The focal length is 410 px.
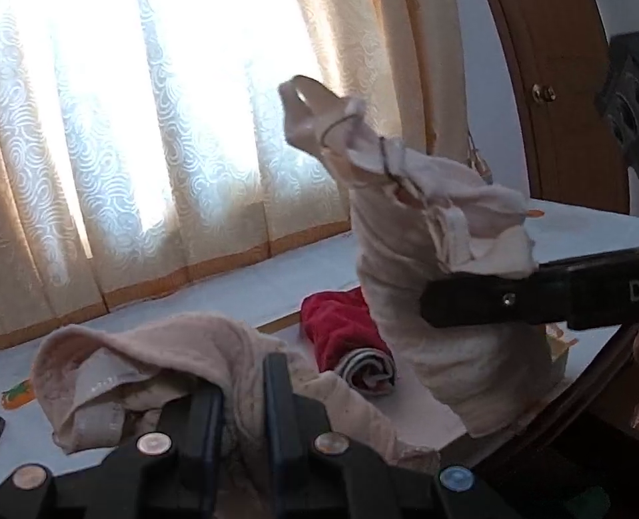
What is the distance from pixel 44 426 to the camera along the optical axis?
0.32m

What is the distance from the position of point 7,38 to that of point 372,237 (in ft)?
2.00

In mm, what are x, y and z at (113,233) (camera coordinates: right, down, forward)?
(-308, -40, 559)

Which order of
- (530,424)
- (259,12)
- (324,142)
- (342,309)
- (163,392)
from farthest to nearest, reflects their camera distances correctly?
1. (259,12)
2. (342,309)
3. (530,424)
4. (324,142)
5. (163,392)

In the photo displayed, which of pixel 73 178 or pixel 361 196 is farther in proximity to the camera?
pixel 73 178

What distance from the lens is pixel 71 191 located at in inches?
20.29

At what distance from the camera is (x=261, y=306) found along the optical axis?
518 mm

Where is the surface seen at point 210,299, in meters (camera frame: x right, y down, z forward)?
(-0.158, 0.059, 0.575)

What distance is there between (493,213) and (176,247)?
0.55 m

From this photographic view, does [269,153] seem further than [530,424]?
Yes

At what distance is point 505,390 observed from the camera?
0.622ft

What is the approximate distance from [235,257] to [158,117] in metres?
0.26

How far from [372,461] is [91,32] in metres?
0.64

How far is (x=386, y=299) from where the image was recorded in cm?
18.1

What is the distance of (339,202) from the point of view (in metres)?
0.73

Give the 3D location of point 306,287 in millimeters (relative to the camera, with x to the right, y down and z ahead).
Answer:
(-18, 37, 550)

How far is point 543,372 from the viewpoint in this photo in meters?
0.20

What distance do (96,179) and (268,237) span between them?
29.9 centimetres

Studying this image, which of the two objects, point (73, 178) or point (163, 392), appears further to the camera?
point (73, 178)

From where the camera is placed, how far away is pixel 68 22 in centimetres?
44.1

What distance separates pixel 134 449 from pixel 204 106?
0.59 metres

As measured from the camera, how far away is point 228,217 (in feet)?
2.11

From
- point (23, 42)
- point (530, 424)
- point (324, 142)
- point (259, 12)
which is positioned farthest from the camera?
point (259, 12)
